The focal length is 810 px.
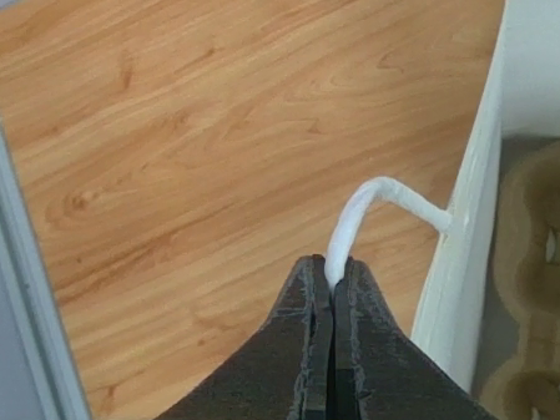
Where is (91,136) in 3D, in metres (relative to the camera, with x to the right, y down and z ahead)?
(-0.124, -0.050, 0.548)

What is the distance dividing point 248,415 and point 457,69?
43.4 centimetres

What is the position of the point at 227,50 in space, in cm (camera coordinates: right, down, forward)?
(-3.3, -10.4, 52.6)

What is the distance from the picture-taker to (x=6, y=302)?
590mm

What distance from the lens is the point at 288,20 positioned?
0.517 meters

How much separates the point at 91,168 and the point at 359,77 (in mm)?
188

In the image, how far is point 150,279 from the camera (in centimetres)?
52.8

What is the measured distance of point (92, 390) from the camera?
53.2 centimetres

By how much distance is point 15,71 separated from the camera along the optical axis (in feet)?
1.863

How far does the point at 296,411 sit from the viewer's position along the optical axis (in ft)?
0.264

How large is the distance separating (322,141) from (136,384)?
0.193 m

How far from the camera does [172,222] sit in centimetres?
52.7

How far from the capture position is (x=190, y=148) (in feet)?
1.732

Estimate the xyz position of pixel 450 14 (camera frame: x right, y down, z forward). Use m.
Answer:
(0.106, -0.121, 0.488)

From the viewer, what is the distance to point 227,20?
52.8 centimetres

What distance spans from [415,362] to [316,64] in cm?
43.1

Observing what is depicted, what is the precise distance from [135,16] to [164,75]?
0.047 m
